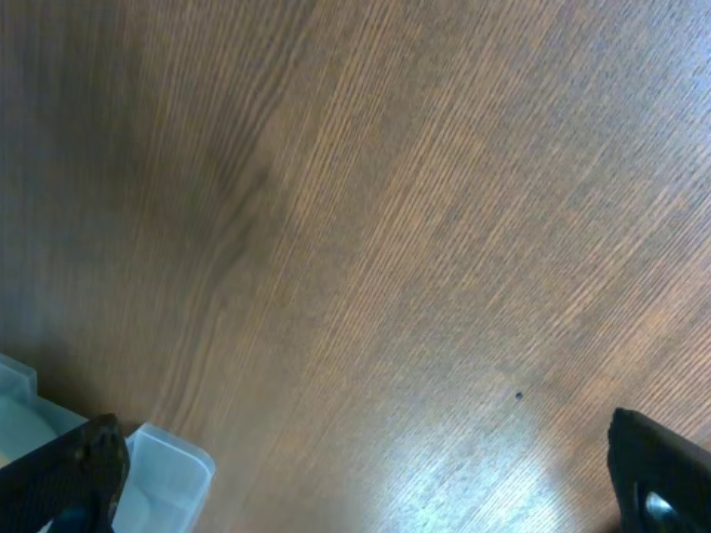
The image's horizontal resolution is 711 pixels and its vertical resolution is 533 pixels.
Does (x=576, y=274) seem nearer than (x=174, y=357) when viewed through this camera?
Yes

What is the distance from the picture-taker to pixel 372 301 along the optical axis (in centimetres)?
29.4

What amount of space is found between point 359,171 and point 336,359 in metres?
0.128

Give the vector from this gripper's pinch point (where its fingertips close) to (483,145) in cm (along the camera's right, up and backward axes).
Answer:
(6.4, 9.5, -14.5)

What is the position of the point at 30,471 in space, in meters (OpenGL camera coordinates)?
(-0.050, -0.032, -0.073)

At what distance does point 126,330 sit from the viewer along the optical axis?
359mm

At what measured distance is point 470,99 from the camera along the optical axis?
0.763 ft

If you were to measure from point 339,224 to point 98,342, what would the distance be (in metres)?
0.229

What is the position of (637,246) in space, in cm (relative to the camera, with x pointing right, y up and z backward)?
(14.3, 1.0, -24.2)

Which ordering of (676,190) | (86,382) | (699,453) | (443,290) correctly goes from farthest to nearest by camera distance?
(86,382) > (443,290) > (676,190) > (699,453)

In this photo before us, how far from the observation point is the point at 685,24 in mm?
200

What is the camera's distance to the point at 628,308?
0.256 metres

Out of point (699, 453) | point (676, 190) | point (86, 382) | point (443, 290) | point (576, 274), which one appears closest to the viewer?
point (699, 453)

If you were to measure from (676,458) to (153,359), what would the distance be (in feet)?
1.174

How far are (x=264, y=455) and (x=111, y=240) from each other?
0.651ft

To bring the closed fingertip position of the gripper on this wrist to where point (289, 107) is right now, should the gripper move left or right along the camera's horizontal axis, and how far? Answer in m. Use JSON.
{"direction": "left", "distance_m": 0.035}

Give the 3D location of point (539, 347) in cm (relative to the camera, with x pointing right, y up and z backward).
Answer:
(10.7, -4.7, -27.9)

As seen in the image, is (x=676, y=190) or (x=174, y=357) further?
(x=174, y=357)

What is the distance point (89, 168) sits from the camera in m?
0.306

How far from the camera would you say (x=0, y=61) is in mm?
290

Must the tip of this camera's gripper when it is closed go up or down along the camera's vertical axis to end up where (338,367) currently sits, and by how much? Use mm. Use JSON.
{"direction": "down", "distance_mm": 33}

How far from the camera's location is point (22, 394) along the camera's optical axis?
403mm

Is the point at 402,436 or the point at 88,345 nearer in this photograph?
the point at 402,436

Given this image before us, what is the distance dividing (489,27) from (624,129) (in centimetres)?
7.8

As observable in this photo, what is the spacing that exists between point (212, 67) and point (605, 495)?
0.357m

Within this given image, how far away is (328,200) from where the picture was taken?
10.76 inches

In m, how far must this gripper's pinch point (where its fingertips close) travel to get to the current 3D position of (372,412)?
0.246
